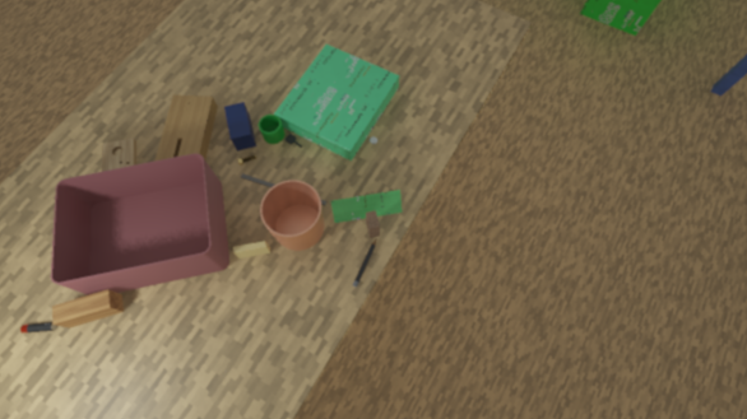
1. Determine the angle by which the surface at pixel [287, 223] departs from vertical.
About 90°.
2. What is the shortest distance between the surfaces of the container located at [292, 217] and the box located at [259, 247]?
About 20mm.
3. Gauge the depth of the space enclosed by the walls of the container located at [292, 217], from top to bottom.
About 114mm.
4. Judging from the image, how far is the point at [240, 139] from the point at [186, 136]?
About 134mm.
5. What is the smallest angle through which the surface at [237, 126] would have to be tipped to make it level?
About 0°.
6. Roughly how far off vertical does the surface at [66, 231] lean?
About 0°.
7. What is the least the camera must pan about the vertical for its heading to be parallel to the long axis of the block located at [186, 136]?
About 4°.
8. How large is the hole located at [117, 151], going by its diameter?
About 27mm.
